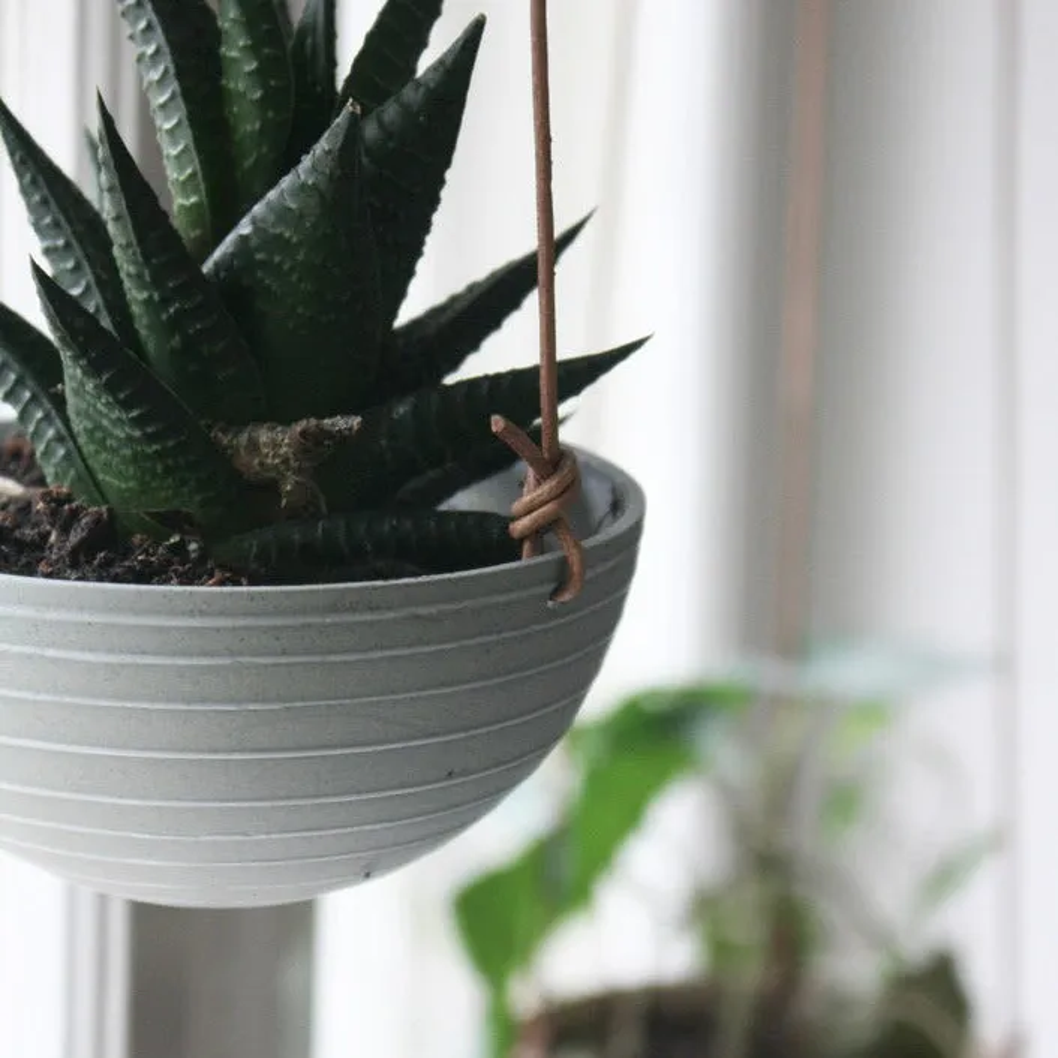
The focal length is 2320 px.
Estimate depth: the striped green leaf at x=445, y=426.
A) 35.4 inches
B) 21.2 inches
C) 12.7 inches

C

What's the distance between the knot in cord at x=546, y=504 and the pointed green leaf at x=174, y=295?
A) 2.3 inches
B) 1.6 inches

A

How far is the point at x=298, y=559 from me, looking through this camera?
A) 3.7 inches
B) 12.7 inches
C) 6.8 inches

B

